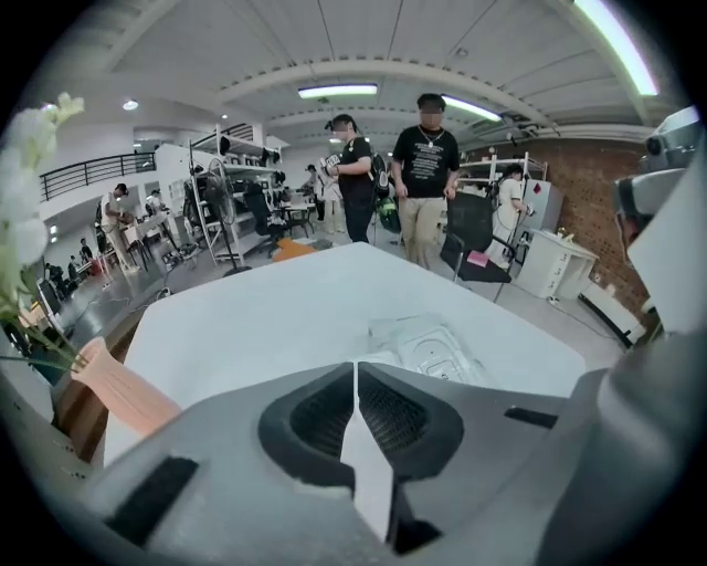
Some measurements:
| distance camera to the point at (x=222, y=255) | 8 feet |
| distance camera to the point at (x=359, y=185) | 5 feet |
| distance camera to the point at (x=264, y=145) | 10 feet |
| distance camera to the point at (x=474, y=157) | 11 feet |
| distance camera to the point at (x=331, y=160) | 4 feet |
| distance camera to the point at (x=417, y=164) | 4 feet |
| d(the point at (x=264, y=145), the point at (x=474, y=157)) | 17 feet |
